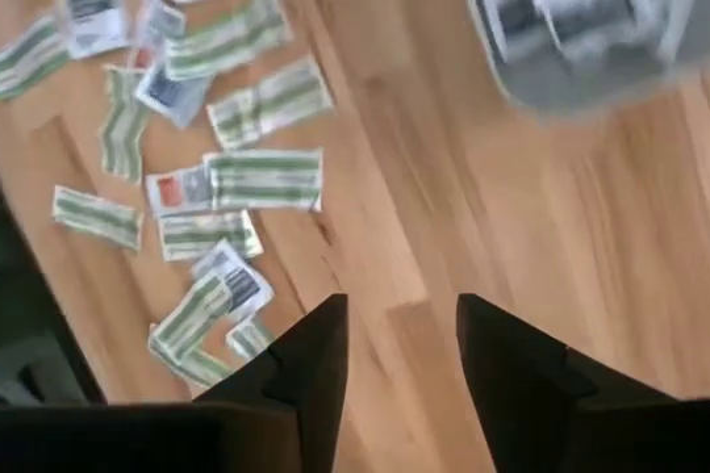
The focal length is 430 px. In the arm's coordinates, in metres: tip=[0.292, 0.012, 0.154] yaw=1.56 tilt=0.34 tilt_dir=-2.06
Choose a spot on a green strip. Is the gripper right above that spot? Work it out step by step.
Green strip: pixel (49, 30)
Spot straight below the gripper: (466, 214)
Gap right in the picture ≈ -0.302 m
Gap up in the picture ≈ 0.124 m
Picture right, in the arm's axes = (cos(yaw), sin(yaw)) = (cos(1.56), sin(1.56)) = (0.011, 1.000)
Picture up, in the arm's axes = (-sin(yaw), cos(yaw)) = (-1.000, 0.011)
Move = gap right * picture right + gap up * picture up = -0.302 * (0.011, 1.000) + 0.124 * (-1.000, 0.011) = (-0.127, -0.301) m
Goal = tip + move = (0.292, 0.012) + (-0.127, -0.301) = (0.165, -0.289) m
Distance to move = sqrt((-0.127)^2 + (-0.301)^2) = 0.327 m
Lined up (within 0.02 m)? 0.327 >= 0.02, so no
